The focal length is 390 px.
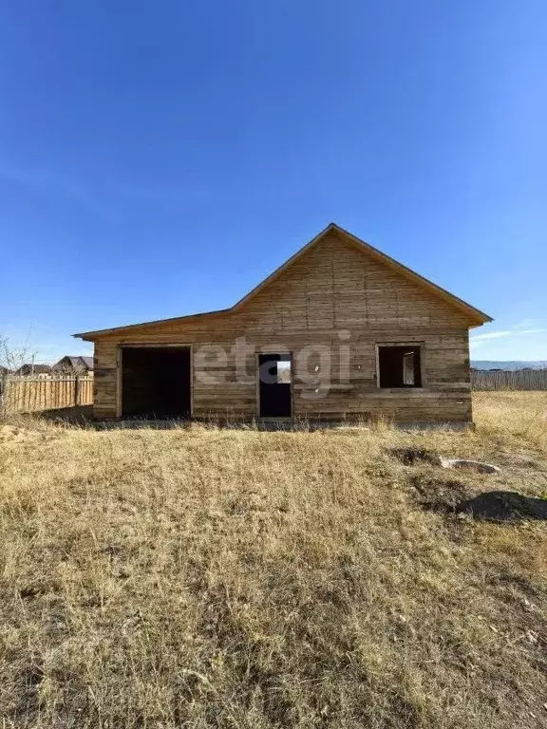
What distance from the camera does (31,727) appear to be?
6.89ft

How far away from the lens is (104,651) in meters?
2.59

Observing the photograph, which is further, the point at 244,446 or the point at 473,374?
the point at 473,374

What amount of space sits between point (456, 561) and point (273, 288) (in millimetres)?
10624

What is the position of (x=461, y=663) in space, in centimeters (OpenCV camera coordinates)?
(124, 198, 258)

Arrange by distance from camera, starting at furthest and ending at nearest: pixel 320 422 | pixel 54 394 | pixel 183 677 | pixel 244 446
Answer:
1. pixel 54 394
2. pixel 320 422
3. pixel 244 446
4. pixel 183 677

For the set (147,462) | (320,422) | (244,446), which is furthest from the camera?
(320,422)

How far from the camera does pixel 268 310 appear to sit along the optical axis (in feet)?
43.6

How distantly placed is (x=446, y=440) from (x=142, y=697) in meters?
9.95

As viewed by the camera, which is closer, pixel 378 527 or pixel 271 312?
pixel 378 527

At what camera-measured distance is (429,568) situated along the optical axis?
12.4ft

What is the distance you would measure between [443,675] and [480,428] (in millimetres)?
11485

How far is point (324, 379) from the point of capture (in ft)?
42.9

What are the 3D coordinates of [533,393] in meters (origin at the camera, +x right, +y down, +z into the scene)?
(19.28, 2.15, 28.84)

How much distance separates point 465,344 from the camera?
41.8 feet

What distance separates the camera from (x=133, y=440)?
10.4m

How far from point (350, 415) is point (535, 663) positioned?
34.1 feet

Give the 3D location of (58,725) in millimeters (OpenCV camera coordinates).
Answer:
(-1164, 1956, 2104)

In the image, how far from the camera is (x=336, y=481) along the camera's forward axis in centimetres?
648

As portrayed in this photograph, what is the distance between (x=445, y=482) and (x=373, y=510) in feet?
6.29

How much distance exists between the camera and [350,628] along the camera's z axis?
2.84 m

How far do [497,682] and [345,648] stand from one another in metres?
0.94

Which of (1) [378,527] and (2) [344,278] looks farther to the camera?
(2) [344,278]
